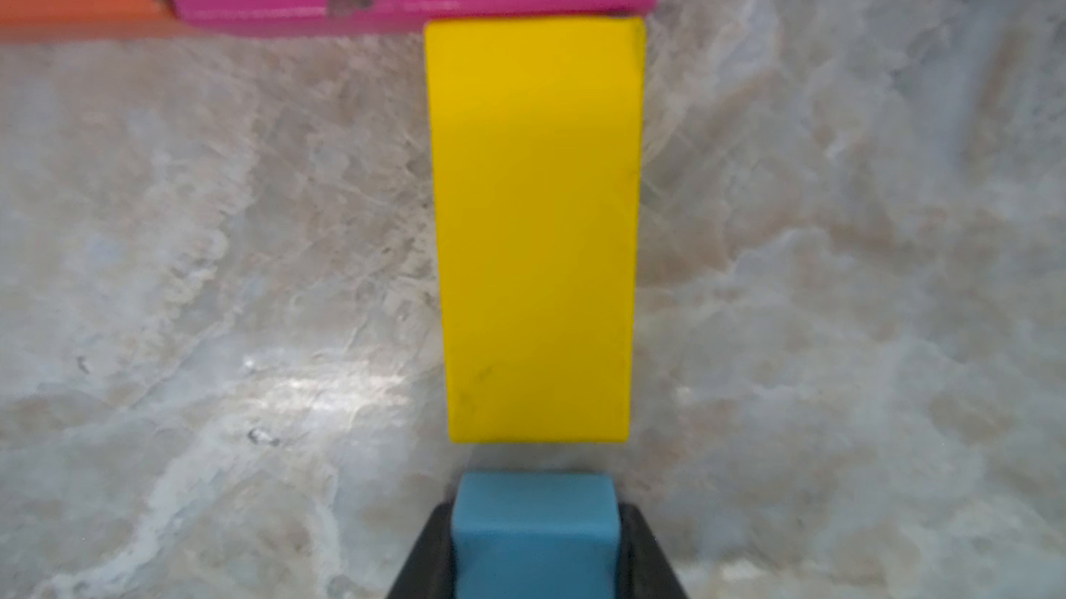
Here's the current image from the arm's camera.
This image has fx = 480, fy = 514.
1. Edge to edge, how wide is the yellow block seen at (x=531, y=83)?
0.028 m
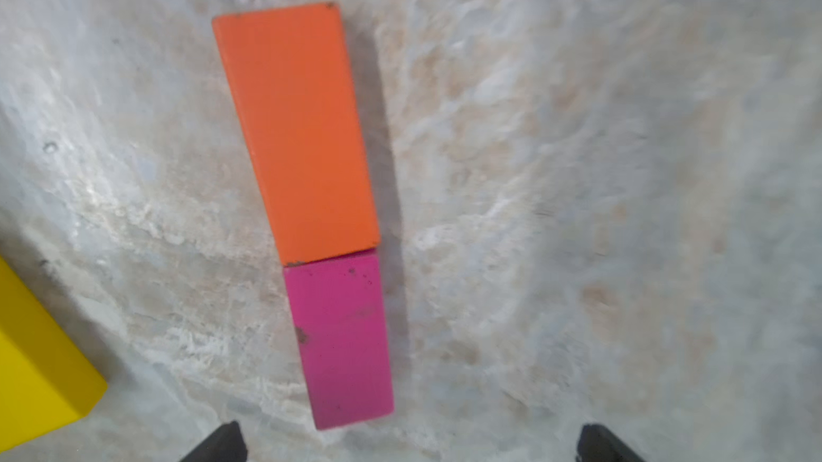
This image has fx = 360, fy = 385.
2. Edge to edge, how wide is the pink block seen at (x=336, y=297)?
0.029 m
